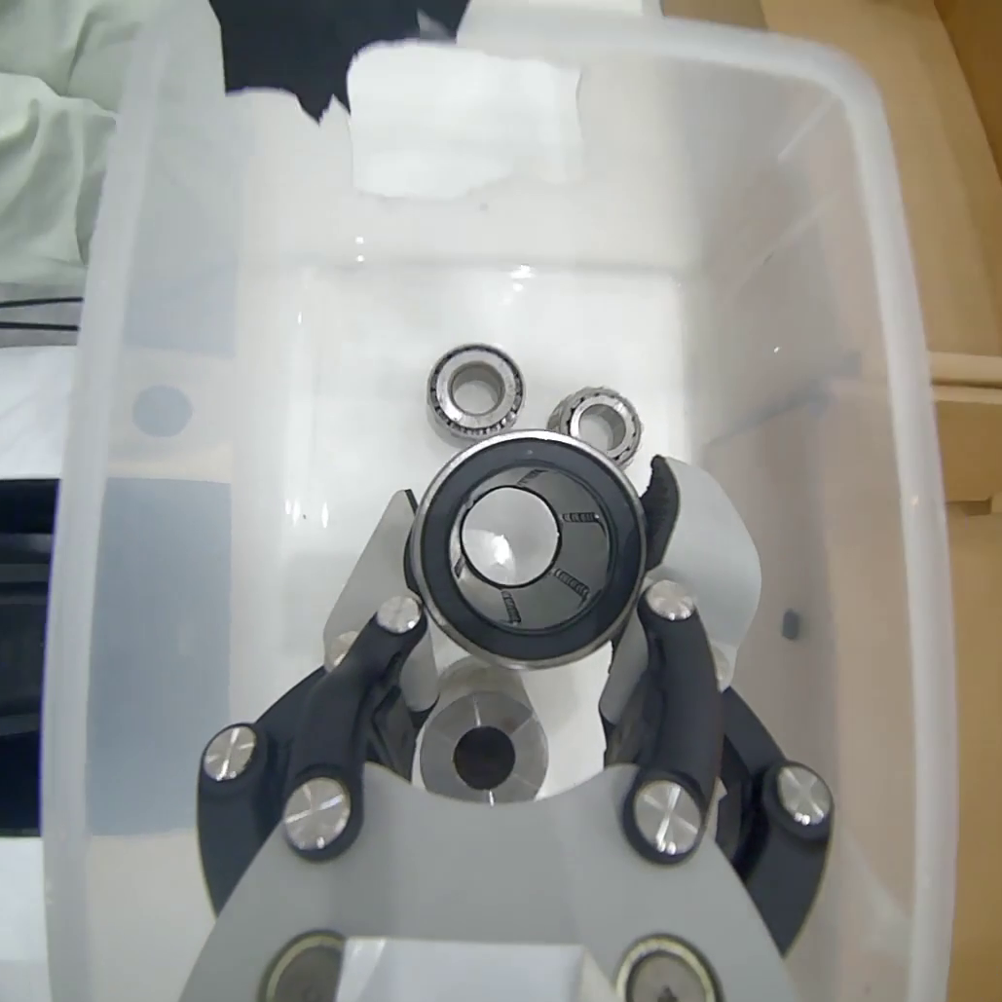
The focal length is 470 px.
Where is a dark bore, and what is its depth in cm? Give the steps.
Location: (485, 750)
Endpoints: (462, 780), (507, 735)
Size in the image = √((507 − 462)² + (780 − 735)²) = 64 px
Physical size ≈ 1.8 cm
Depth = focal length × physical size ÷ size in the image = 470 × 1.8 ÷ 64 = 13.2 cm
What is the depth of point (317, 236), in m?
0.190
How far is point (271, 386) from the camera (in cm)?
19.3
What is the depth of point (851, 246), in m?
0.120
